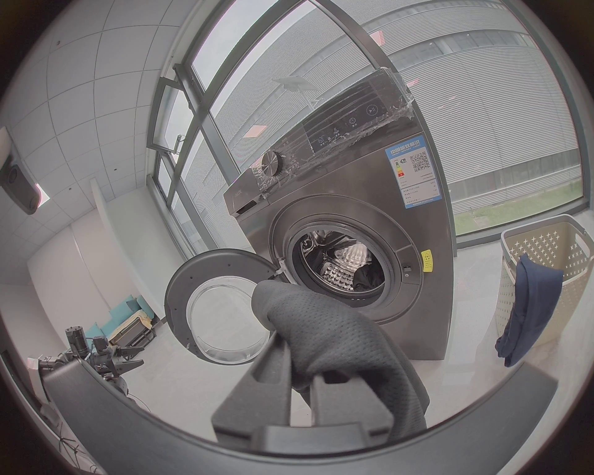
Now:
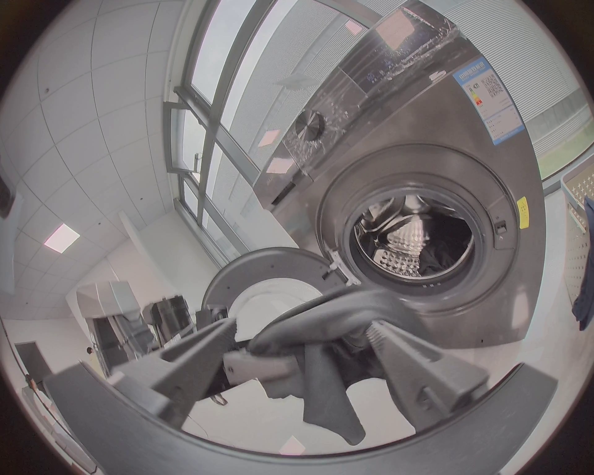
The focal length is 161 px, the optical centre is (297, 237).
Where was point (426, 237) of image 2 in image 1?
[368, 258]
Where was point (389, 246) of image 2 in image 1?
[335, 260]
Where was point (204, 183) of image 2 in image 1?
[181, 166]
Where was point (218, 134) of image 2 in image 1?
[204, 122]
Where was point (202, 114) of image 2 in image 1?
[194, 98]
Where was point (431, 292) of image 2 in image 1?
[356, 304]
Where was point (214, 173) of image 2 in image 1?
[192, 157]
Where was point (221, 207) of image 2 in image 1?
[193, 191]
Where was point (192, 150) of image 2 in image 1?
[176, 131]
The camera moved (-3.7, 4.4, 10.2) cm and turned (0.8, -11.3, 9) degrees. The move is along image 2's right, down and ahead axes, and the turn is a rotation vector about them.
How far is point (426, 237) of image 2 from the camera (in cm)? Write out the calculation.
In image 1: (368, 258)
Lens distortion: too large to triangulate
Estimated depth ≈ 49.9 cm
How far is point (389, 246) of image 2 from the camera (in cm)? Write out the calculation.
In image 1: (335, 260)
Lens distortion: too large to triangulate
Estimated depth ≈ 62.1 cm
